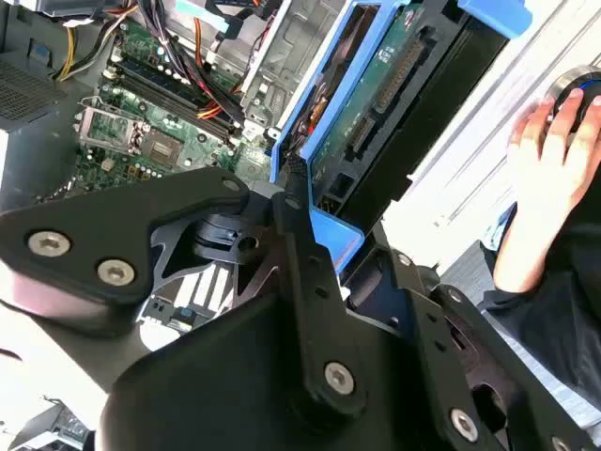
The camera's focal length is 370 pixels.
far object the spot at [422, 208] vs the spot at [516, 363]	spot at [422, 208]
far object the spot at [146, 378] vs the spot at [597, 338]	spot at [597, 338]
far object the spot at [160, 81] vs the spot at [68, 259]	spot at [160, 81]
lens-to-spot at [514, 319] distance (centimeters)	66.7
